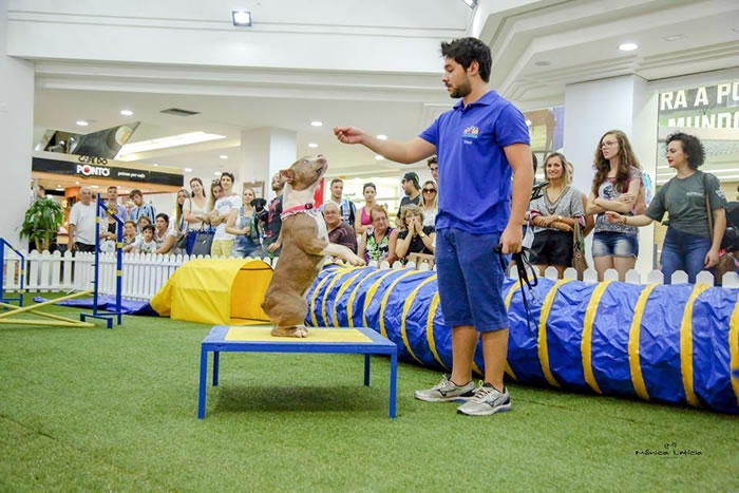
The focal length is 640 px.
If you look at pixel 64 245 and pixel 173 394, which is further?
pixel 64 245

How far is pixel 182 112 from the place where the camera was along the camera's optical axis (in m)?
11.8

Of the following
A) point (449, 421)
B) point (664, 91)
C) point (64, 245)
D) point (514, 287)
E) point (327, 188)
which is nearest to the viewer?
point (449, 421)

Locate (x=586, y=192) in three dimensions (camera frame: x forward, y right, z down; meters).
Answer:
(8.06, 2.73, -0.68)

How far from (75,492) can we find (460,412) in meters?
1.63

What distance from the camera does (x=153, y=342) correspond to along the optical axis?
4871 mm

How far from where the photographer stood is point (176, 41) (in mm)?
9547

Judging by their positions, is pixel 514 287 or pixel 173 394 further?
pixel 514 287

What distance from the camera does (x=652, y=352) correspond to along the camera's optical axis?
312 cm

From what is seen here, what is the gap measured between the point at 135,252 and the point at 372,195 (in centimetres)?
403

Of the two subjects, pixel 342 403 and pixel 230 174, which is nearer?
pixel 342 403

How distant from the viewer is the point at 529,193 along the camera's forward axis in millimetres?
2822

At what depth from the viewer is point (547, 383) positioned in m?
3.61

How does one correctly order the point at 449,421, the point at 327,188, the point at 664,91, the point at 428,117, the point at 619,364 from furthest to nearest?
1. the point at 327,188
2. the point at 428,117
3. the point at 664,91
4. the point at 619,364
5. the point at 449,421

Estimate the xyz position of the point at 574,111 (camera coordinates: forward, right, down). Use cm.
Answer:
(828, 265, -174)

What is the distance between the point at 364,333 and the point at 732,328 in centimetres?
172

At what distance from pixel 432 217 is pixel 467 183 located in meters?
3.45

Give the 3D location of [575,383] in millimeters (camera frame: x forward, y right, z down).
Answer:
(3379, 1086, 722)

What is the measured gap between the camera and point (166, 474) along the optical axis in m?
1.97

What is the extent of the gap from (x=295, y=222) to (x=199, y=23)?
7.49 meters

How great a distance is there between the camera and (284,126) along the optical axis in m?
12.9

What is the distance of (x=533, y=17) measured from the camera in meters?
6.93

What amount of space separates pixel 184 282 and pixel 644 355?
478 cm
